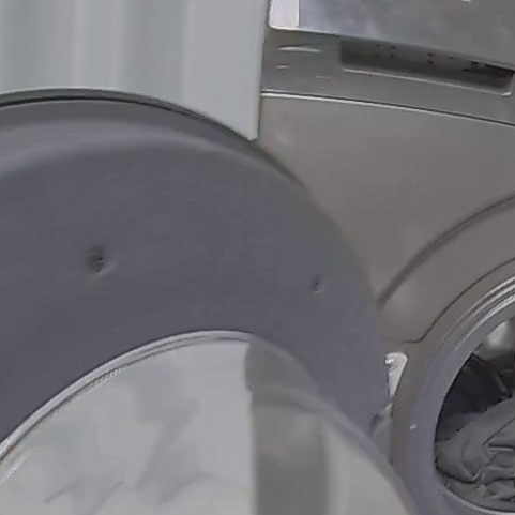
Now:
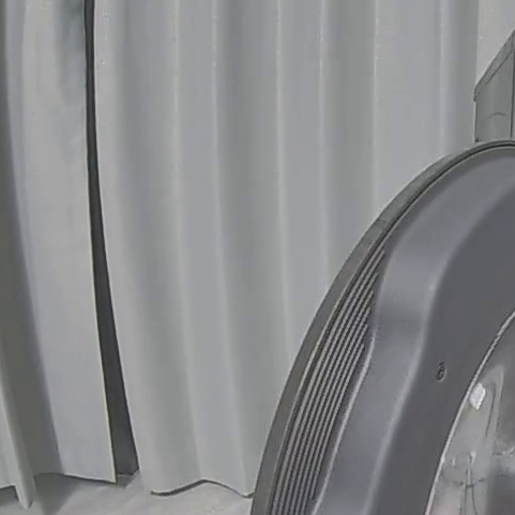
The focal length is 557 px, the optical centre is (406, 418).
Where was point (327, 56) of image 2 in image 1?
out of view
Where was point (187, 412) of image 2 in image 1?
out of view
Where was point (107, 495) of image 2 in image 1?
out of view
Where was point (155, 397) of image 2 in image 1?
out of view
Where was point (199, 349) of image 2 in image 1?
out of view
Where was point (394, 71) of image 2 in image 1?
[210, 10]
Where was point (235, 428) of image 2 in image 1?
hidden
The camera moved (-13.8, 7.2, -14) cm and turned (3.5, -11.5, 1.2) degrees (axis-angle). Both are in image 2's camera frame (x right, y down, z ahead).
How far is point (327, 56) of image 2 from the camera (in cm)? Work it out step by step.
Same point in image 1: out of view, so can't triangulate
Depth by eye ~ 87.4 cm
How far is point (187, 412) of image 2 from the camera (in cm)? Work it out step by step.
Same point in image 1: out of view, so can't triangulate
Depth by eye ~ 117.6 cm
